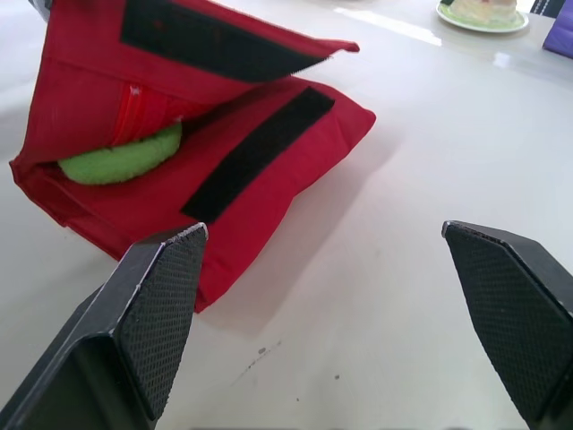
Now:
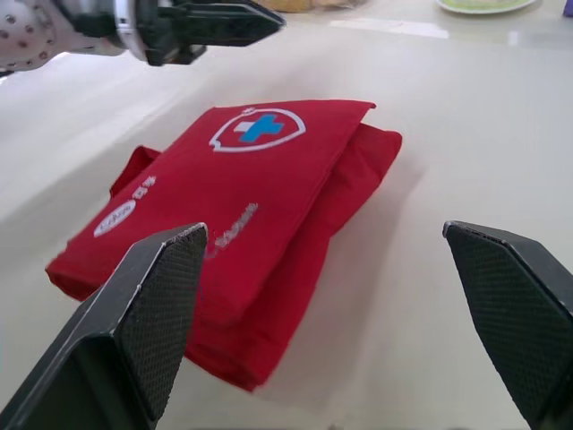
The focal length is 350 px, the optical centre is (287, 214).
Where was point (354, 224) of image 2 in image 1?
[319, 187]
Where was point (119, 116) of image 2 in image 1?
hidden
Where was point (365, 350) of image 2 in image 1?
[306, 291]
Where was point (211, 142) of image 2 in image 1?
moved
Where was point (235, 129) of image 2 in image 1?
moved
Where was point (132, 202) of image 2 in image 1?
moved
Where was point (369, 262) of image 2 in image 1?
[325, 220]
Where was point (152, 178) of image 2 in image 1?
moved
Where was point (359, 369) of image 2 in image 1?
[297, 306]
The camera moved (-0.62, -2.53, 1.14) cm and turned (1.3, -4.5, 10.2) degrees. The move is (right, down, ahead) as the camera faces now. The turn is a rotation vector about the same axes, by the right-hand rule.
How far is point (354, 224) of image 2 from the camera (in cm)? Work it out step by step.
Same point in image 1: (319, 187)
Lens distortion: small
With the camera's turn undone = (319, 187) rotated by (-1.3, 4.5, -10.2) degrees = (342, 187)
Disparity in y = 187 - 224 = -37 px
Pixels from centre = 187 - 214 = -27 px
Depth = (focal length × move down - pixels from centre × move ahead) / disparity = (350 × (-2.53) - (-27) × 1.14) / (-37) = (-885.5 - (-30.78)) / (-37) = -854.72 / (-37) = 23.1 cm
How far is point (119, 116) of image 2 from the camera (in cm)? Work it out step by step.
Same point in image 1: hidden, so can't triangulate
Estimated depth ≈ 39.8 cm
